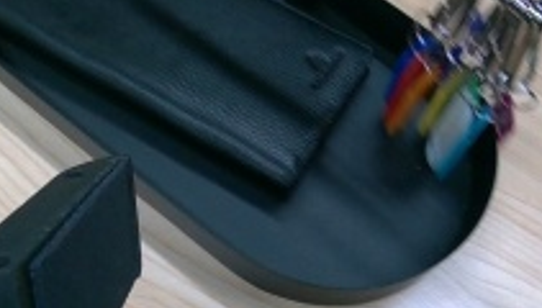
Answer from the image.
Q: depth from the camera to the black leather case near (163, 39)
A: ~280 millimeters.
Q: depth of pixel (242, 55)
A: ~279 millimeters.
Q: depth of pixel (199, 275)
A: ~245 millimeters.
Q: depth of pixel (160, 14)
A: ~288 millimeters.
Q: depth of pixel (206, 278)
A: ~245 millimeters.
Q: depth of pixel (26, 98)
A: ~267 millimeters.
